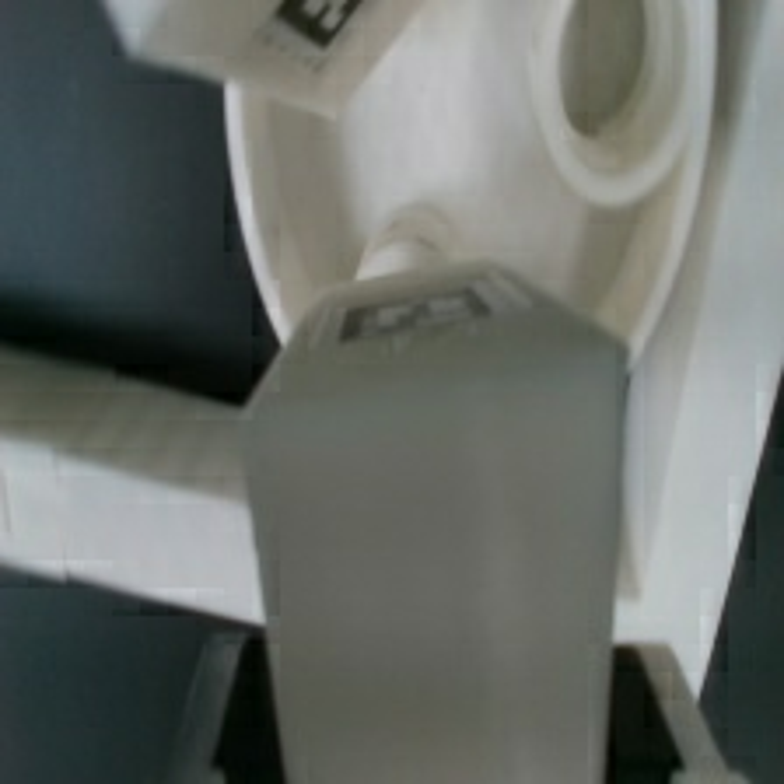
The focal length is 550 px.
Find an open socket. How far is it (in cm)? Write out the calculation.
Pixel: (617, 89)
Opposite edges: (561, 68), (638, 68)
Apparent size = 638 - 561 = 77 px
True size ~ 1.8 cm
Distance = focal length * true size / apparent size = 550 * 1.8 / 77 = 12.9 cm
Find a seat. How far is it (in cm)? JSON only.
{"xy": [421, 159], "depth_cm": 14.1}
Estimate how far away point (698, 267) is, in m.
0.122
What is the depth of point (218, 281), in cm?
16.2
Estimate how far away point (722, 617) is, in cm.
17.3
